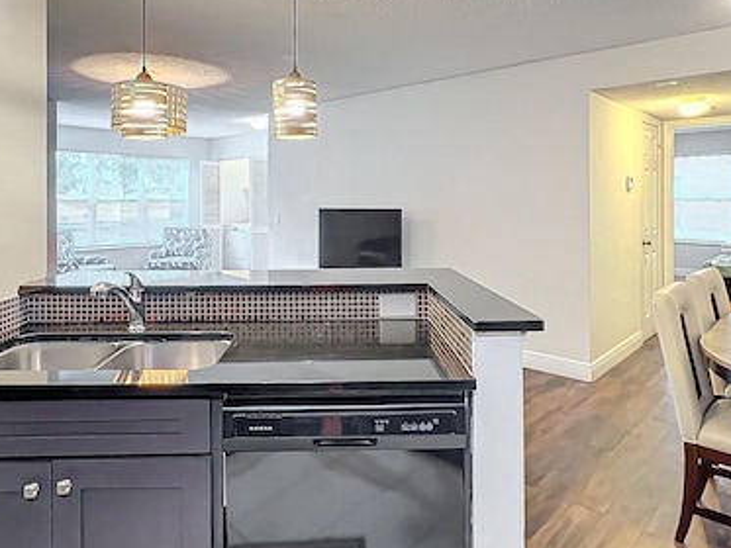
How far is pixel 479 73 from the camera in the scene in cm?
464

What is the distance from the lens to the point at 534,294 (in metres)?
4.59

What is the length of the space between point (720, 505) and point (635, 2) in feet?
8.29

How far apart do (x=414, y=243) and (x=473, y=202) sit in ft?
2.57

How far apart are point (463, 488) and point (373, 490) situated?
0.78ft

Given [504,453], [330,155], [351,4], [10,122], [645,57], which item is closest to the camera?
[504,453]

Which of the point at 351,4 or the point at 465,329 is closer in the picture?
the point at 465,329

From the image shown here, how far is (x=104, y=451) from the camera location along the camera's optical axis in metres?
1.50

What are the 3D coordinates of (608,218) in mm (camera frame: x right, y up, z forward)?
(1910, 469, 4450)

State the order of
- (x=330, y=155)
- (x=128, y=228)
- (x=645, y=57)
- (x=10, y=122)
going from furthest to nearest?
(x=128, y=228)
(x=330, y=155)
(x=645, y=57)
(x=10, y=122)

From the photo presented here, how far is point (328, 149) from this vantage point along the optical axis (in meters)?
6.10

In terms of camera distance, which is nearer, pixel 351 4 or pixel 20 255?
pixel 20 255

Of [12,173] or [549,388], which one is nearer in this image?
[12,173]

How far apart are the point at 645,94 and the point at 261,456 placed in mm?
4040

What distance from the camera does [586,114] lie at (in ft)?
13.3

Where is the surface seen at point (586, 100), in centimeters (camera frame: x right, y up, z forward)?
(163, 130, 405)

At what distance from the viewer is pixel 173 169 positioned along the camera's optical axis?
31.5ft

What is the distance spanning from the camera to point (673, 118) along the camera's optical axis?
535cm

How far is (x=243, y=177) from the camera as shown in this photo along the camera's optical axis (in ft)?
30.4

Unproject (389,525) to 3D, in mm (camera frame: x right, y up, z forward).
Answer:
(58, -642, 1547)

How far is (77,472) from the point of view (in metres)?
1.49

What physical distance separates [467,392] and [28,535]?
1.19m

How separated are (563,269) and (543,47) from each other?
166 centimetres
